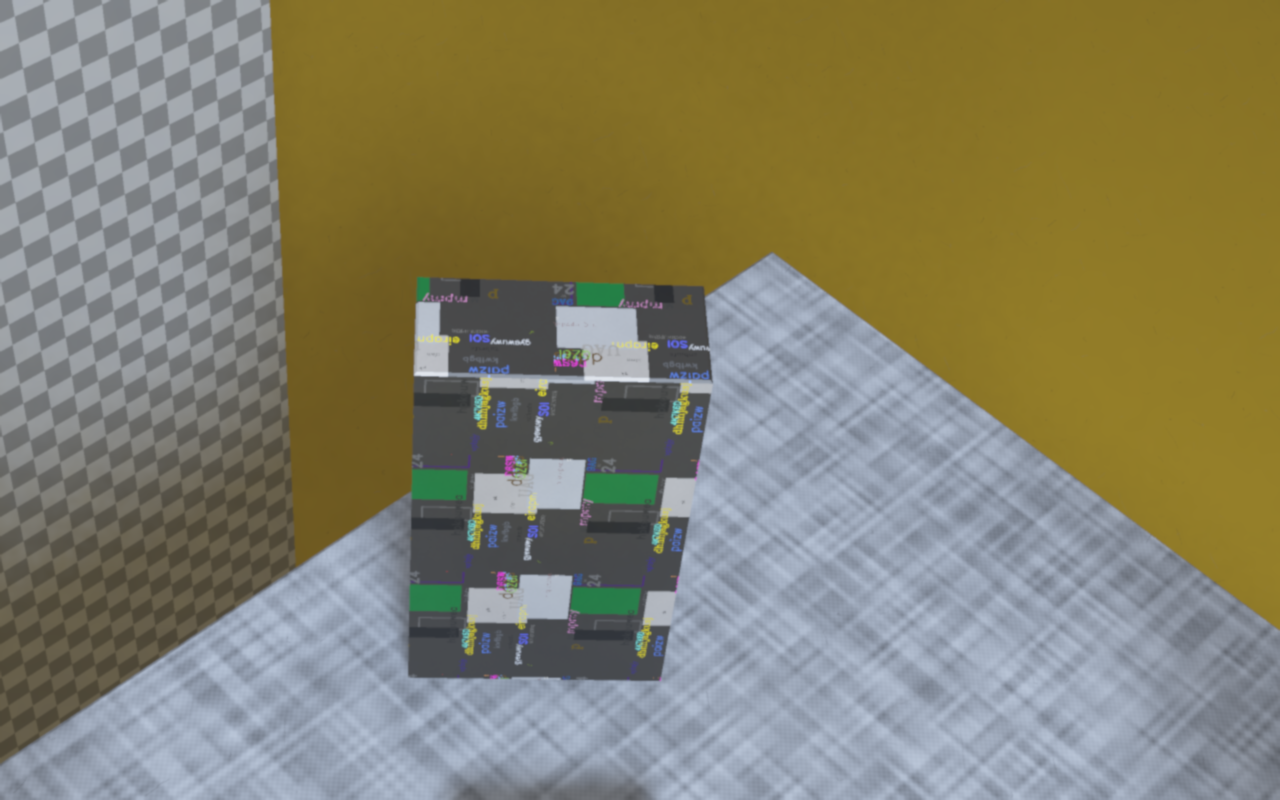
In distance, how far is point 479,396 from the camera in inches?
24.91

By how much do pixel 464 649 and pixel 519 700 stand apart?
28mm

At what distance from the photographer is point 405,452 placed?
185.0 cm

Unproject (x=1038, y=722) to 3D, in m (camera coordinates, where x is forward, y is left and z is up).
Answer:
(0.754, -0.141, -0.114)

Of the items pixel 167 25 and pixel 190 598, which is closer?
pixel 167 25

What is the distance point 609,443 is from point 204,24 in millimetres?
542

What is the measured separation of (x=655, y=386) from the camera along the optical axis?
0.633 metres

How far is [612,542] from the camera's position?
68.9 cm

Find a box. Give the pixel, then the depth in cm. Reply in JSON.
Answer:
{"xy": [552, 475], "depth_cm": 66.2}

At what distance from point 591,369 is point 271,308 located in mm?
697

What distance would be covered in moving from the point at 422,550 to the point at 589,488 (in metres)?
0.062

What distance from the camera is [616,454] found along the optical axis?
0.656 m

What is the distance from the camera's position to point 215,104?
1147 mm

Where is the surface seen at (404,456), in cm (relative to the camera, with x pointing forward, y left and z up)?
(184.7, 20.4, -4.9)

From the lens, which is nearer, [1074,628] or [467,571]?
[467,571]

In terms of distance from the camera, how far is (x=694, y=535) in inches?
31.33

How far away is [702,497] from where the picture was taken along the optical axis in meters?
0.808

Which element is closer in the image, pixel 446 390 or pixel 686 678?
pixel 446 390
